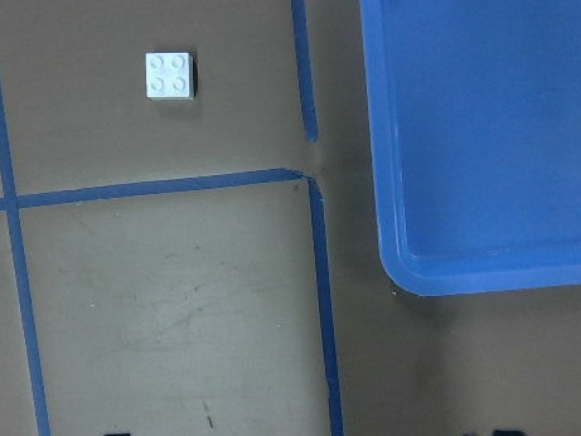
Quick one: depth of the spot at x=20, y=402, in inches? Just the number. 18.6
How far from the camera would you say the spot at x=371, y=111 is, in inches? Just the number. 16.4
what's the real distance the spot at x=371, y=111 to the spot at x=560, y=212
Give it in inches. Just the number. 6.7
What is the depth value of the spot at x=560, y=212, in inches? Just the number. 17.9
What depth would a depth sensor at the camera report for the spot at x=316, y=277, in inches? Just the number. 18.2
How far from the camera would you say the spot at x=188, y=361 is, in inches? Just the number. 18.4
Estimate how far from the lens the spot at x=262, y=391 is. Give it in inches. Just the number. 18.5
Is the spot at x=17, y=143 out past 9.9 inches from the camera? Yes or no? Yes
